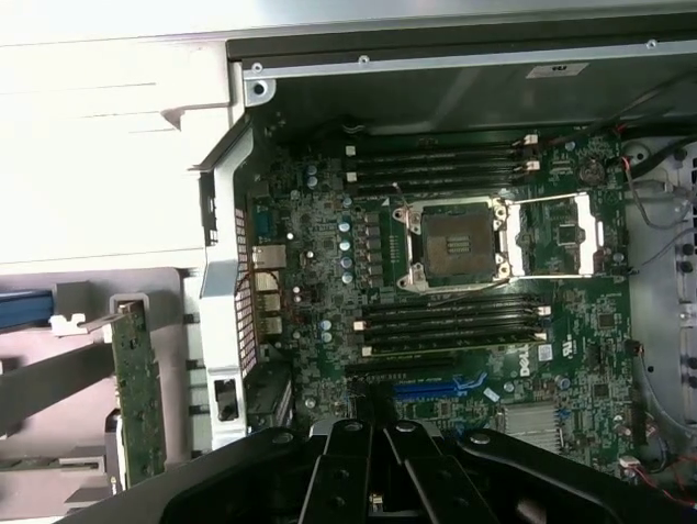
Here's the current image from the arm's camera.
| measured depth of point [605, 113] | 33 centimetres |
| point [473, 387] depth (from camera) | 35 centimetres |
| deeper object, point [47, 216] vs point [236, 372] | point [47, 216] |
| relative depth point [629, 277] wrt point [537, 480] | 28 centimetres |
| sensor-to-point [509, 42] distance | 20 centimetres |
